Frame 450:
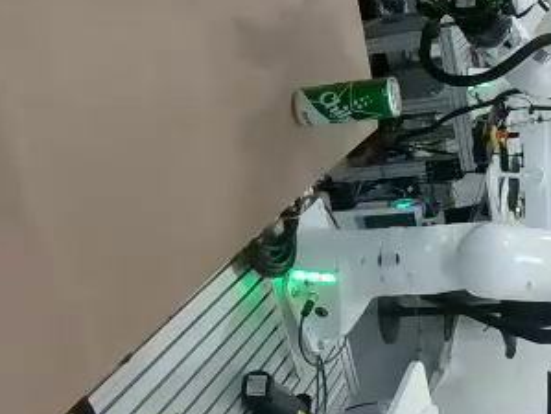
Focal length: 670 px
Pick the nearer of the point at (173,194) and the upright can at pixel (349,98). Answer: The point at (173,194).
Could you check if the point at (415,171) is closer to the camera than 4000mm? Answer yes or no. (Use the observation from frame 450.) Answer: Yes.
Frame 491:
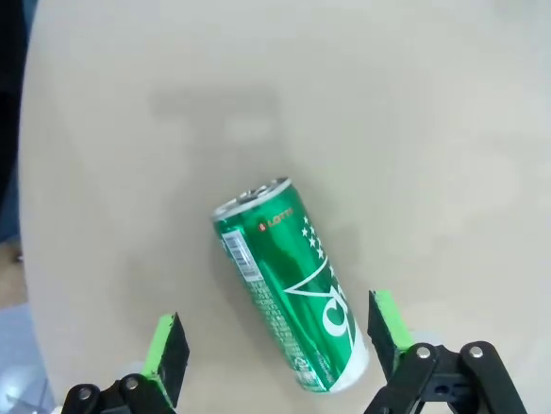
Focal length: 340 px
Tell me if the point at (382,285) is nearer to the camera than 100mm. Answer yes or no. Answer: No.
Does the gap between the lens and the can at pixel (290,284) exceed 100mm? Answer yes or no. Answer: Yes.
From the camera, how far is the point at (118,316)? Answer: 223mm.
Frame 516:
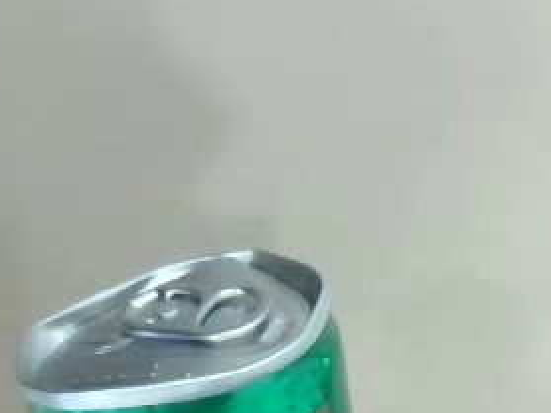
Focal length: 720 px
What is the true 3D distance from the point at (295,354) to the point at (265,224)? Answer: 188mm.
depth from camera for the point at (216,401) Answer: 91mm.
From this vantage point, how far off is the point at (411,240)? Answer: 301mm.
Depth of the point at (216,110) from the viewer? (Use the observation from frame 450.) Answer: 698mm.
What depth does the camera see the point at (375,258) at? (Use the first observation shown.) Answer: 1022mm.
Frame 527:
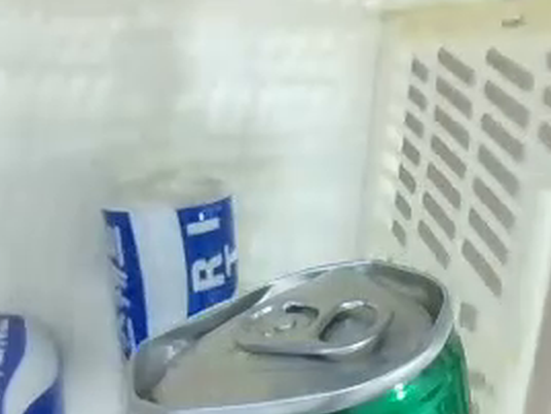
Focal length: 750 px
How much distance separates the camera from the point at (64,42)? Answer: 304mm.
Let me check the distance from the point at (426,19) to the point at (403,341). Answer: 233mm.
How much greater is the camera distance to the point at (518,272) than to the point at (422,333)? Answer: 138mm.
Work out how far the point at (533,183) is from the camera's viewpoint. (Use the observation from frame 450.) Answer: 2876mm.
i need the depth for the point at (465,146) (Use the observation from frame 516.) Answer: 300mm.
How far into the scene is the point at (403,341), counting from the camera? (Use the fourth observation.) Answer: 100mm.
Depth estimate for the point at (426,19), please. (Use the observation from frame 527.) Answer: 306mm.
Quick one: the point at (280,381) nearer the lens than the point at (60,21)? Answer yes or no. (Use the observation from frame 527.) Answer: Yes.
